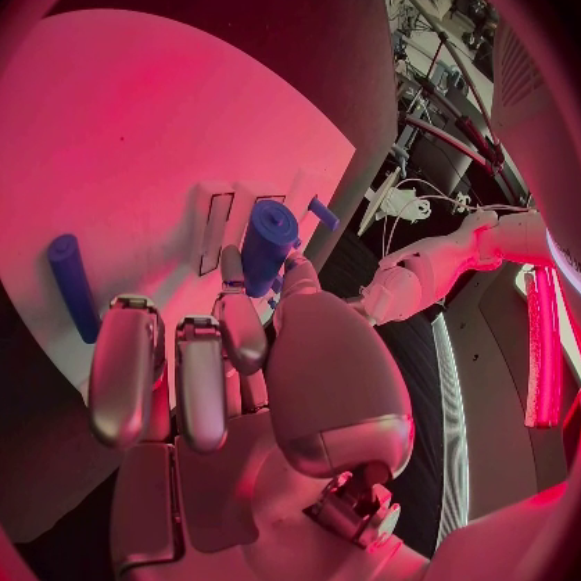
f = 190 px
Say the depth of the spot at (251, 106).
Roughly 9.1 centimetres
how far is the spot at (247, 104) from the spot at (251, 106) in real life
Roughly 0.4 centimetres
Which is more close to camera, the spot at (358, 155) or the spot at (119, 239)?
The spot at (119, 239)
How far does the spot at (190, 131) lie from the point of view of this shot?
Roughly 7.2 centimetres
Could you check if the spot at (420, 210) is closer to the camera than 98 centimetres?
No
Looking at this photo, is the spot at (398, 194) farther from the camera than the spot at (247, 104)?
Yes
